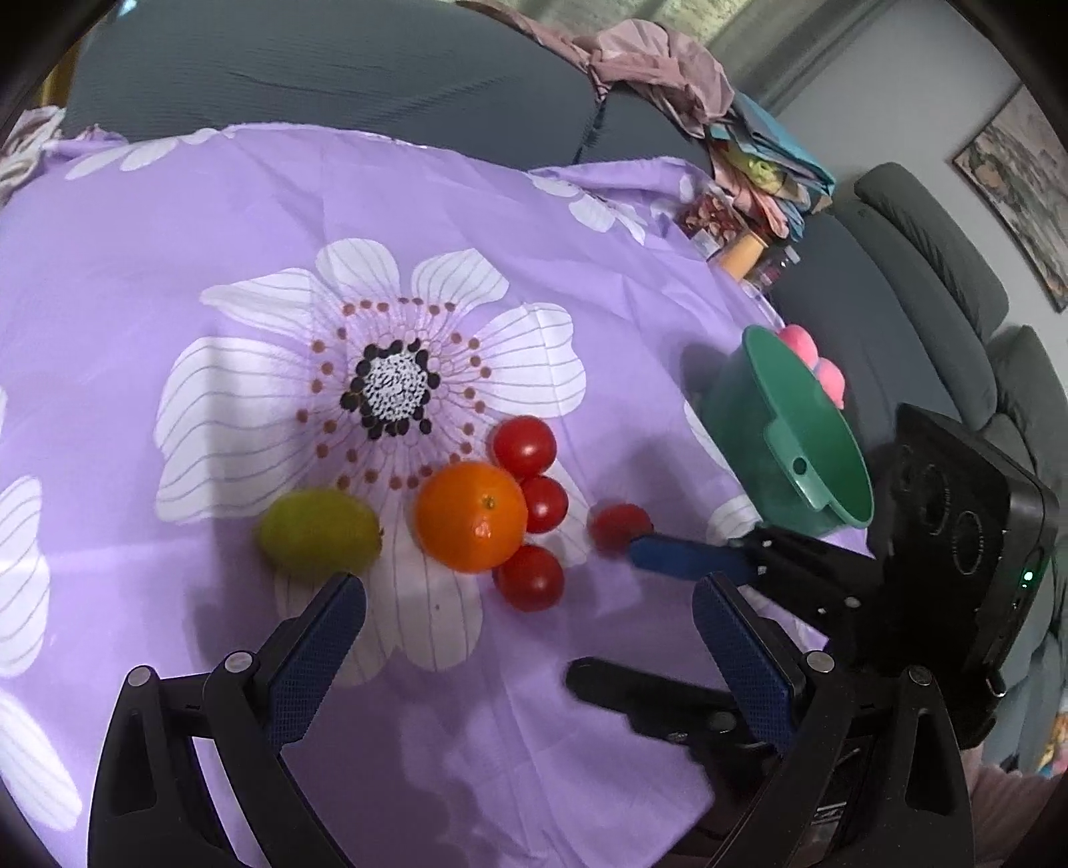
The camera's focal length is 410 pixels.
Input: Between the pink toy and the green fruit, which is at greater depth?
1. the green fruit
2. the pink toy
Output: 2. the pink toy
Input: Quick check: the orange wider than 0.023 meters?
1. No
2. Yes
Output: 2. Yes
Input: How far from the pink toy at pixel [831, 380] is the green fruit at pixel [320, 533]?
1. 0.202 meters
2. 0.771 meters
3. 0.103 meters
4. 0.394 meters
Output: 2. 0.771 meters
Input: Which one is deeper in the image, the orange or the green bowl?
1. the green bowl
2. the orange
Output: 1. the green bowl
